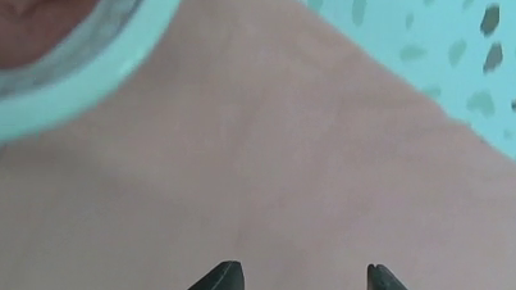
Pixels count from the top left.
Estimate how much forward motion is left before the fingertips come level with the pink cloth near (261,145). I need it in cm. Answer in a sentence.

Only counting the approach direction, the pink cloth near (261,145) is forward of the fingertip plane by 10.9 cm.

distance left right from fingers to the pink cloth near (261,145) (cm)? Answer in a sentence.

The lateral move that lines the hand up with the pink cloth near (261,145) is 2.7 cm to the left.

